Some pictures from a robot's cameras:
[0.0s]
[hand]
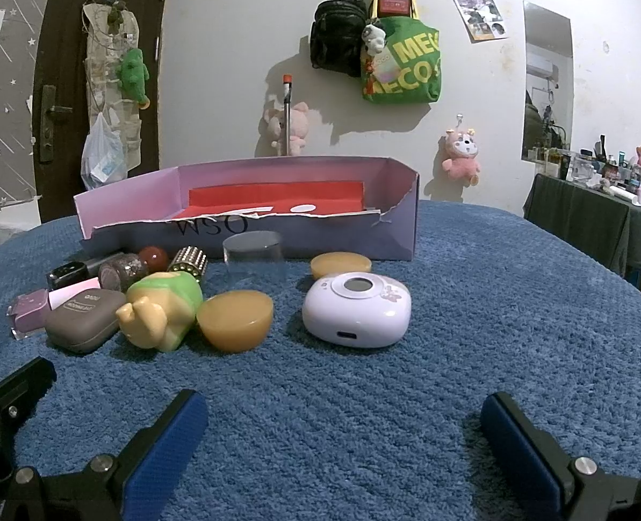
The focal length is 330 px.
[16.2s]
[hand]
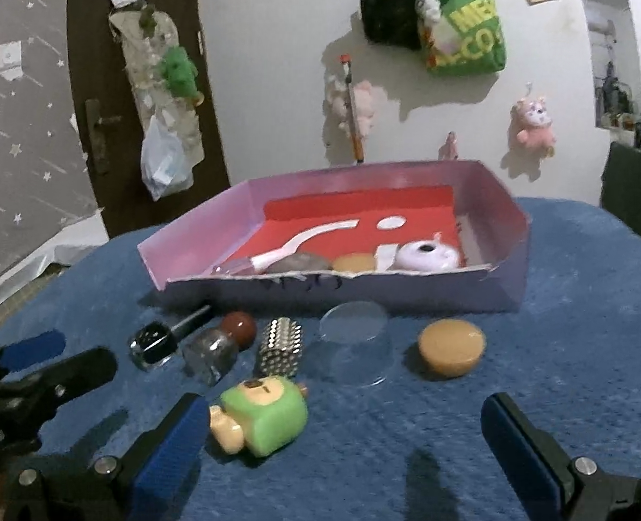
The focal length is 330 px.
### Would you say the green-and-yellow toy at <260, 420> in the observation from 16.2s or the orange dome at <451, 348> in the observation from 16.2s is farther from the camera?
The orange dome sits farther back.

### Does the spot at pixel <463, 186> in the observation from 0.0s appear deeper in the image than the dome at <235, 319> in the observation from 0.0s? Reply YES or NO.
YES

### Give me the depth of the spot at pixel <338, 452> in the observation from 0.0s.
Somewhere near 3.6 inches.

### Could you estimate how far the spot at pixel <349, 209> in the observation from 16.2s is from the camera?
About 16.6 inches from the camera.

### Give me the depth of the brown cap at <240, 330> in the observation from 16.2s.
I'd estimate 8.4 inches.

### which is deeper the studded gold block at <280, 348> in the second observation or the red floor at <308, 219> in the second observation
The red floor is the more distant one.

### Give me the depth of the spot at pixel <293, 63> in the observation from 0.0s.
Approximately 50.3 inches.

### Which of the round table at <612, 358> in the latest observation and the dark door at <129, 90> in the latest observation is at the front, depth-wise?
The round table, I think.

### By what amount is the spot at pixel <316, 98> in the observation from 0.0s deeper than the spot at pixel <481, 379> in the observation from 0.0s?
Around 47.6 inches deeper.

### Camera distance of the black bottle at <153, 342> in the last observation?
Depth: 8.5 inches.

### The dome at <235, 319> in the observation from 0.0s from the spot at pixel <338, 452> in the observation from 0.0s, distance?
It's about 2.9 inches.

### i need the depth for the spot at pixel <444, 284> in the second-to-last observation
It's 8.2 inches away.

